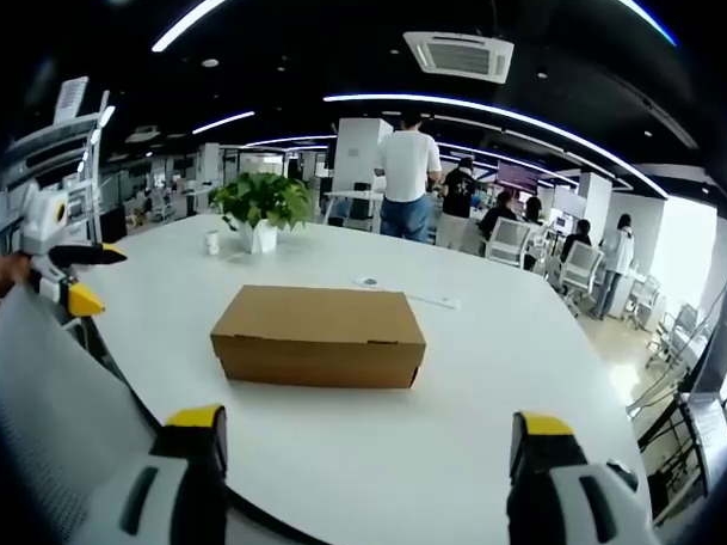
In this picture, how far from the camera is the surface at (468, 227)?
About 111.3 in.
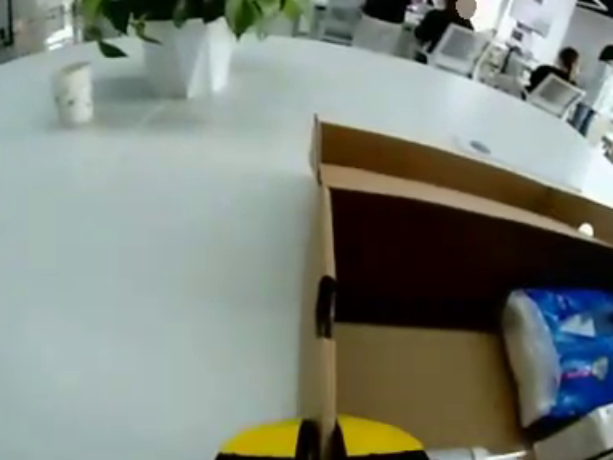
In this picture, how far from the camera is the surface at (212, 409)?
About 6.6 in.
